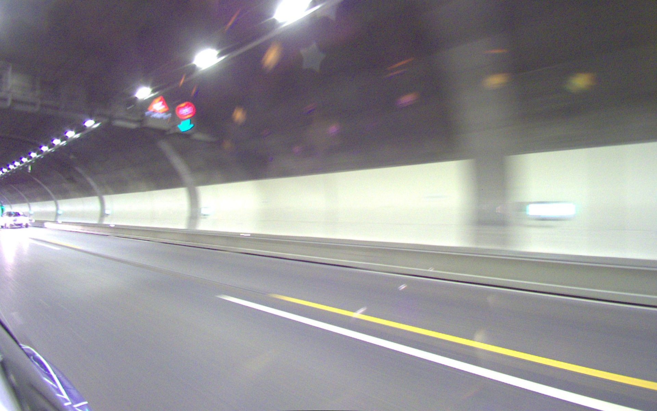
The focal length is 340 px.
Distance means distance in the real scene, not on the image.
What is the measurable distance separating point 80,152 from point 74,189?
14.3m

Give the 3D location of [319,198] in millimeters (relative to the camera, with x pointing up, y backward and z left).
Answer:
(253, -16526, 179)

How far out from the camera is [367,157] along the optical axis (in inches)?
559

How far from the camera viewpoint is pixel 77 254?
450 inches

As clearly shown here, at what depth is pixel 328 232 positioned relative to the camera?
15.9 meters

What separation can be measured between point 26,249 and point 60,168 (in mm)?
31262

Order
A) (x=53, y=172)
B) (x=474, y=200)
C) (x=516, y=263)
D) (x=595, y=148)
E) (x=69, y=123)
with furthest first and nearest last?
(x=53, y=172) → (x=69, y=123) → (x=474, y=200) → (x=595, y=148) → (x=516, y=263)

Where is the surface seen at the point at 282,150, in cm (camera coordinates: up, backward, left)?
(259, -1700, 203)

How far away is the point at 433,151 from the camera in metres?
12.4

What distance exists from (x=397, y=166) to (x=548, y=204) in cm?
521

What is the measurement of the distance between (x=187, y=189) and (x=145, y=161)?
462 cm

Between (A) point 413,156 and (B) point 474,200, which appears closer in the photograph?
(B) point 474,200

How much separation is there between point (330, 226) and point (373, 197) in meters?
2.62

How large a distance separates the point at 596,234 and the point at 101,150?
3293 cm

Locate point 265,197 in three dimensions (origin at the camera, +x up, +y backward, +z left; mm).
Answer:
(392, -19202, 3255)

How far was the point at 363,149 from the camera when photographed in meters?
14.2

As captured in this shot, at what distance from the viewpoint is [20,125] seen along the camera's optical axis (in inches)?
1049

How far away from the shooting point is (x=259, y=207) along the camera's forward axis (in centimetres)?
1960

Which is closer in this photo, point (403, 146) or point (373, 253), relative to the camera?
point (373, 253)

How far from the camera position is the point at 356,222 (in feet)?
49.2

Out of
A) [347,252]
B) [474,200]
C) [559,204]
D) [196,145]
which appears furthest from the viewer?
[196,145]

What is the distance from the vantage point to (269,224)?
1881cm
